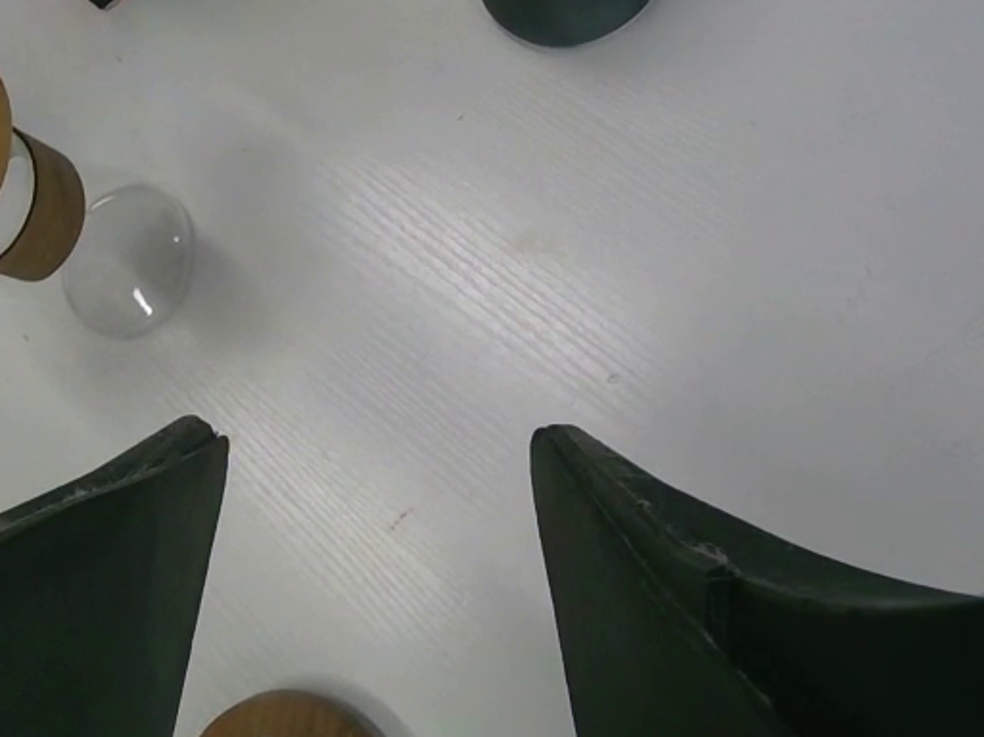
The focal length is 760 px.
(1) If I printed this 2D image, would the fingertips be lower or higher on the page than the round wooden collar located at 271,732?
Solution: higher
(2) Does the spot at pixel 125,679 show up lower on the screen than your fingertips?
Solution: yes
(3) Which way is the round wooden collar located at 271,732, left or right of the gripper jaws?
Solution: left
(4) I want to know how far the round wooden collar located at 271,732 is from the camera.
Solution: 32.0cm
